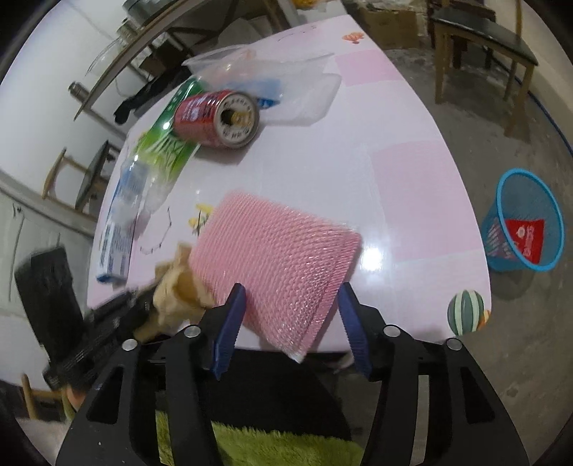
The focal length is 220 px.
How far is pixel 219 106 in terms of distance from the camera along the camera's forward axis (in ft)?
0.528

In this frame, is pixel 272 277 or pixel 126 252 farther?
pixel 126 252

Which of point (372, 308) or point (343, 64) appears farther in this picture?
point (343, 64)

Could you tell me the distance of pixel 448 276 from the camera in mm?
107

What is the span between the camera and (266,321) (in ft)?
0.392

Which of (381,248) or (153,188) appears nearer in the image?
(381,248)

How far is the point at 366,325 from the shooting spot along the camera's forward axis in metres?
0.082

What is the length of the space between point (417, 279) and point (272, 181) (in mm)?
131

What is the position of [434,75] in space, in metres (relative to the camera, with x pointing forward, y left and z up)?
(0.686, -0.696, 0.787)

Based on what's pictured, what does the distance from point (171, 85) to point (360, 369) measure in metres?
1.256

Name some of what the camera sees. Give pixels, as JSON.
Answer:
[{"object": "clear plastic container", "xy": [287, 82]}, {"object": "pink mesh sponge", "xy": [275, 251]}, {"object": "blue mesh trash basket", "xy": [522, 222]}]

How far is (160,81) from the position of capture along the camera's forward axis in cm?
75.2

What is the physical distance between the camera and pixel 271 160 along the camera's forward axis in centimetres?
18.8

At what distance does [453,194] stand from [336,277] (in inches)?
4.01

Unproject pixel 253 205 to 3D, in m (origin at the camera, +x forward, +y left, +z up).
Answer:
(0.149, 0.026, 0.021)

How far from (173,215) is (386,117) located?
0.234 m

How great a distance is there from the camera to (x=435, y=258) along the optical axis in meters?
0.114

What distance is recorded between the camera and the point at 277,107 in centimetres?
21.5
